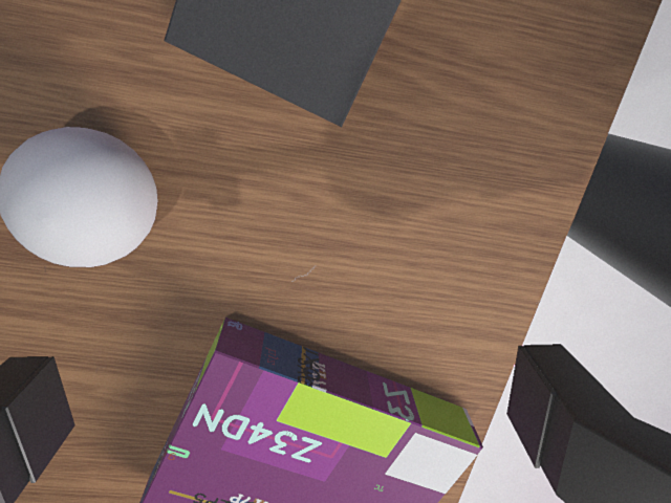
<question>Give me the range from the camera to the ball at (78, 197). (in centimeters) Digits only.</question>
<answer>15.8</answer>
<question>Give me the range from the camera to the box at (306, 432). (in centimeters) Digits only.</question>
<answer>23.8</answer>
<question>Give me the range from the camera to pixel (513, 89). (in centimeters) Digits only.</question>
<answer>20.4</answer>
<question>Give me the range from the camera to pixel (53, 319). (in centimeters) Digits only.</question>
<answer>23.7</answer>
<question>Give me the range from the camera to pixel (222, 85). (in centimeters) Digits only.</question>
<answer>19.6</answer>
<question>Give me the range from the camera to pixel (154, 370). (in centimeters) Digits only.</question>
<answer>25.4</answer>
